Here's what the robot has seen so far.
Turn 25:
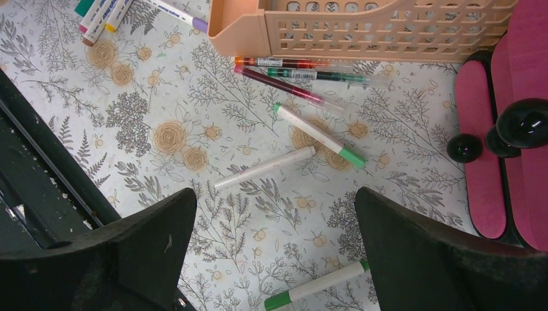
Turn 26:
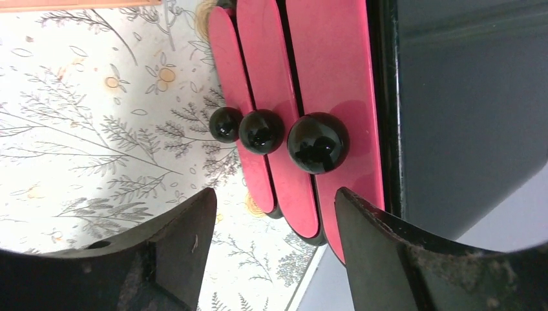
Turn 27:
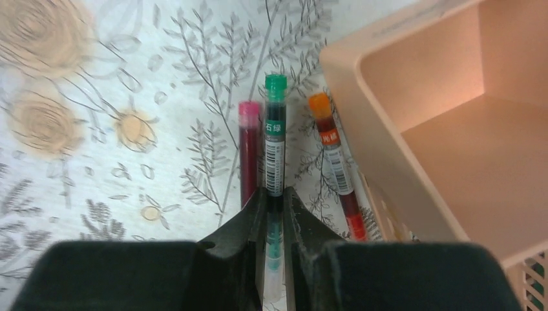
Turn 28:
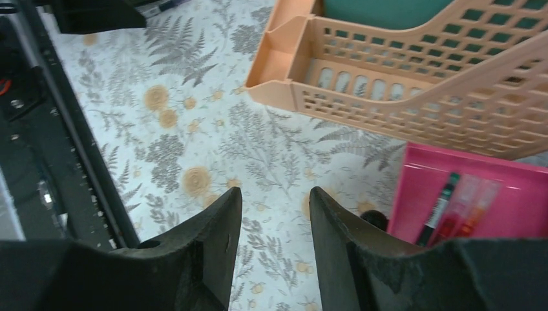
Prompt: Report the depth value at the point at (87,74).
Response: 45.0 cm

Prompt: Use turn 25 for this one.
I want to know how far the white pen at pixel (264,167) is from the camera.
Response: 32.1 cm

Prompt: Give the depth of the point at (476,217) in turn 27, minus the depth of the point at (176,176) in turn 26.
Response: -16.5 cm

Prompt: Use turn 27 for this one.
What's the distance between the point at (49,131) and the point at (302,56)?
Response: 12.3 cm

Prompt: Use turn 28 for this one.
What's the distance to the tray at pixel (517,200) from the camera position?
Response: 25.4 cm

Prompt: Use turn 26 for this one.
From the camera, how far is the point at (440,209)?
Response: 15.0 cm

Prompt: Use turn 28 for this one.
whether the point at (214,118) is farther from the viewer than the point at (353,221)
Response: Yes

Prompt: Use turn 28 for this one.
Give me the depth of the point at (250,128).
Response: 38.8 cm

